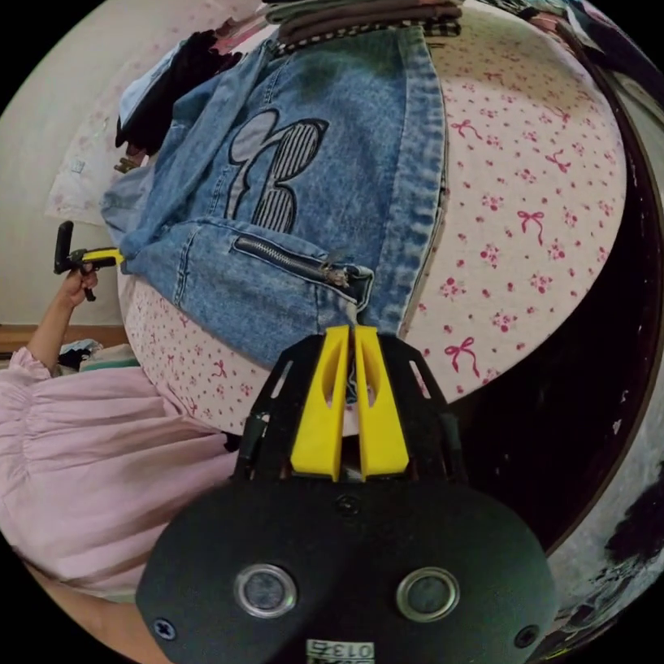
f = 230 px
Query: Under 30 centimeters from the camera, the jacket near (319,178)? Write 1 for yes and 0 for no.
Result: 1
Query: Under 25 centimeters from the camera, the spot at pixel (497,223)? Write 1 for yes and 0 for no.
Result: 1
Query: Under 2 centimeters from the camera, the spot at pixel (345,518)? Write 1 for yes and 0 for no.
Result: 0
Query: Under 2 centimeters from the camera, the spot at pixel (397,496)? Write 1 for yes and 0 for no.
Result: 0
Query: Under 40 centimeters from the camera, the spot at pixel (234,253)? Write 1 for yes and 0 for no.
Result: 1
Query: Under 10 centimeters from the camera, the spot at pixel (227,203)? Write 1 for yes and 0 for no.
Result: 0
